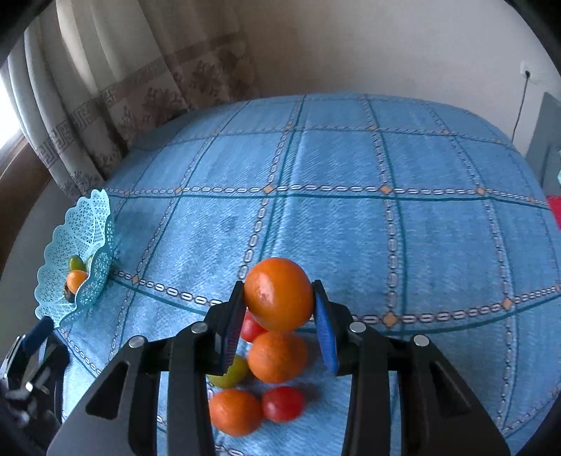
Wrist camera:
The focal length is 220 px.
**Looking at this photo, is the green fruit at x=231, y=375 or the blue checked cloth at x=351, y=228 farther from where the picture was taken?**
blue checked cloth

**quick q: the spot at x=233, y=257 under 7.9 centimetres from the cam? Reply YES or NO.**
NO.

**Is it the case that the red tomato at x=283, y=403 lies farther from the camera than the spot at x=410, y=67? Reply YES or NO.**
NO.

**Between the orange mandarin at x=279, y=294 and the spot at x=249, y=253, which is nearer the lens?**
orange mandarin at x=279, y=294

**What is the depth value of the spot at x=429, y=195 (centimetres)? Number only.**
18.4

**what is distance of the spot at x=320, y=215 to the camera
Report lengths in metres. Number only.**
0.202

